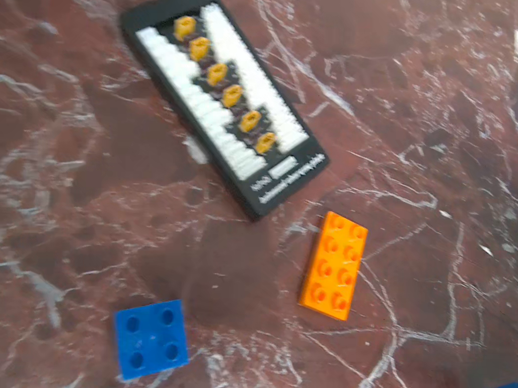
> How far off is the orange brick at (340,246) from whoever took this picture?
Approximately 0.230 m.
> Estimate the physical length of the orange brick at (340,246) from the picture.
It measures roughly 0.063 m.
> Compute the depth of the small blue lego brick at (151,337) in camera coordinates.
The camera is 0.168 m from the small blue lego brick at (151,337).
